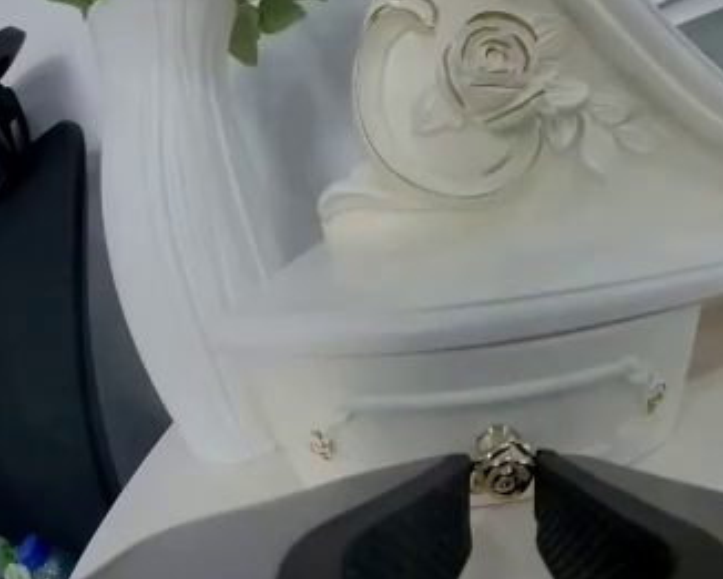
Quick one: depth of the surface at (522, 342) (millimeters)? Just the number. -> 97
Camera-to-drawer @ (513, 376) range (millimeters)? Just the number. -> 105
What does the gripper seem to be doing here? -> It seems to be gripping a knob to open or close a drawer.
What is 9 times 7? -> 9 times 7 is 63.
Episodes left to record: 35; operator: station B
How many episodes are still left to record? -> 35 episodes
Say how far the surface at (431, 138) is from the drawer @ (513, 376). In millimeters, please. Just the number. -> 151
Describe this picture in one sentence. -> A dark gripper is at the shiny rose-shaped knob of an ornate white piece of furniture, with a tall white vase beside it.
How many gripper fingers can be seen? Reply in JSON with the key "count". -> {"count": 2}
